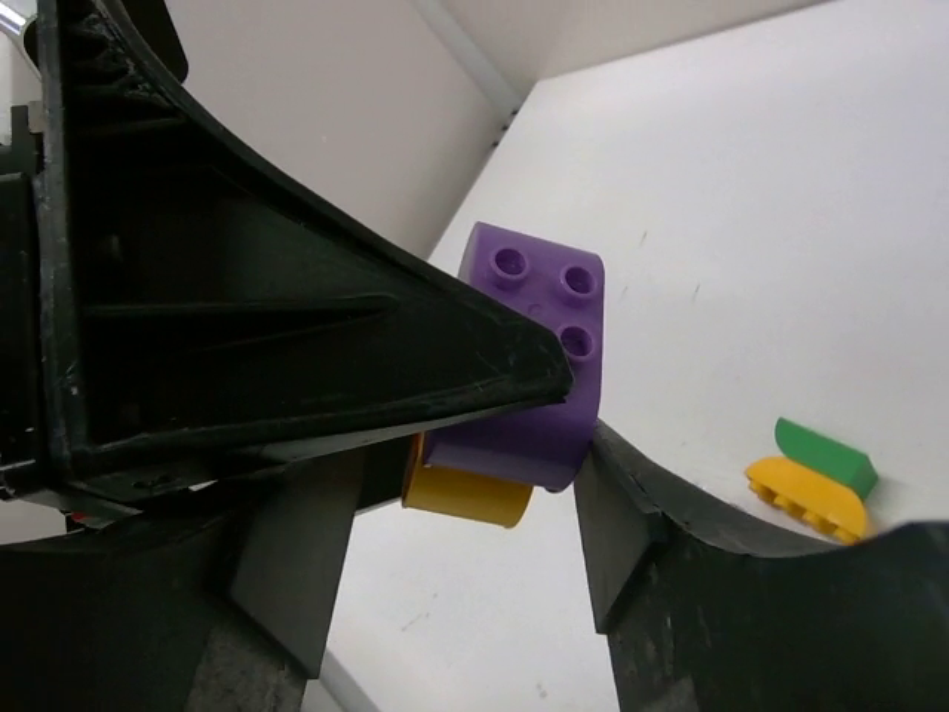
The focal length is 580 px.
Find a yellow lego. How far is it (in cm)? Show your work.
Position in the image: (792, 488)
Opposite edges: (799, 518), (821, 474)
Size in the image = sqrt((821 - 799)**2 + (518 - 474)**2) = 49 px
Real size ~ 2.7 cm
Depth = focal length * real size / size in the image = 580 * 2.7 / 49 = 32.0 cm
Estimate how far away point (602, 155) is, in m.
0.61
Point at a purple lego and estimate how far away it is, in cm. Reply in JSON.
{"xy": [549, 281], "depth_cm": 13.6}
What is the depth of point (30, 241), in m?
0.09
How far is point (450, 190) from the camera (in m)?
0.81
